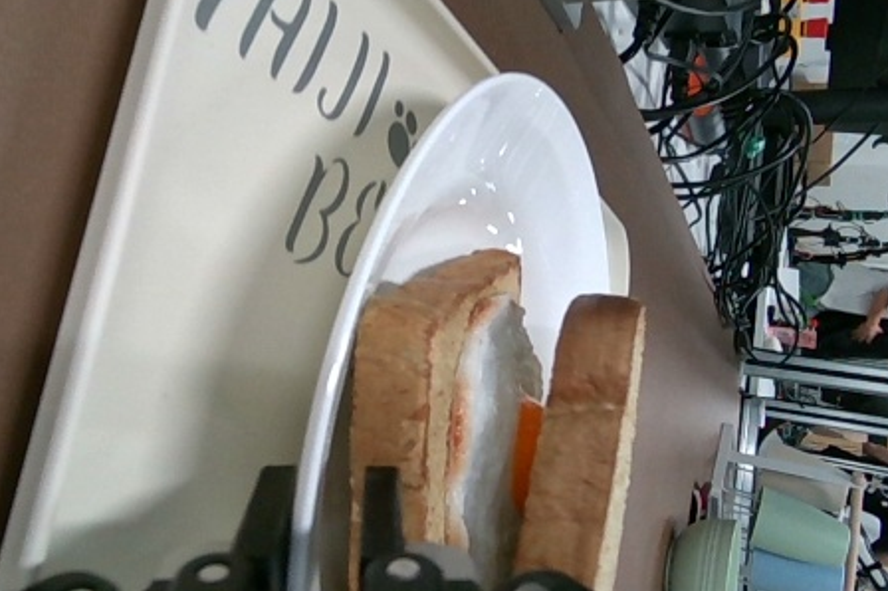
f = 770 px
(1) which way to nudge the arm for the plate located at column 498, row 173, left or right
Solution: right
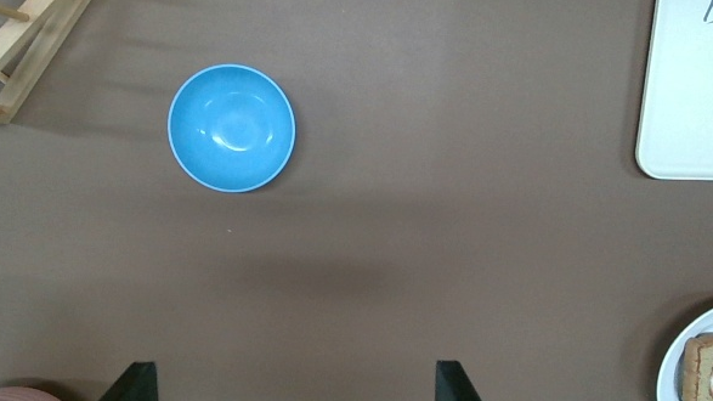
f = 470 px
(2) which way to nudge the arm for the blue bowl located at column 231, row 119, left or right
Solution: left
